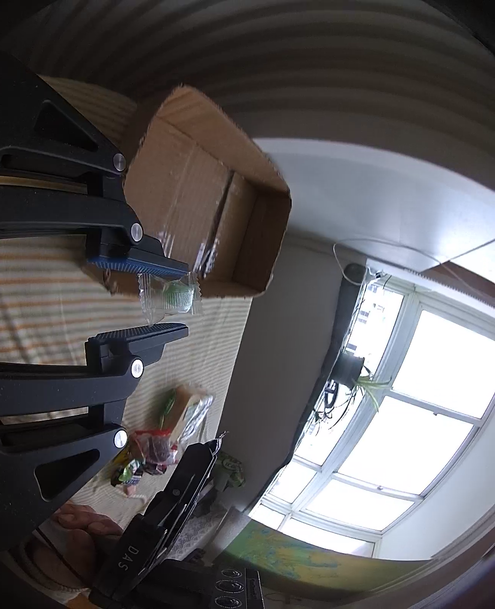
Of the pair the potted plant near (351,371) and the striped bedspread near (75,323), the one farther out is the potted plant.
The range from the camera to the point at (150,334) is 8.8 cm.
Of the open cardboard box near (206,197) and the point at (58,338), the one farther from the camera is the open cardboard box near (206,197).
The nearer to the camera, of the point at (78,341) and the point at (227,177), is the point at (78,341).
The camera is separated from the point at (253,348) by 91.8 cm.
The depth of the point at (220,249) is 31.9 cm.
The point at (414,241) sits 36.0 cm from the camera.
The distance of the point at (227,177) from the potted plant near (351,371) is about 82.7 cm.
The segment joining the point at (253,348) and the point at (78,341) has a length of 78.3 cm.
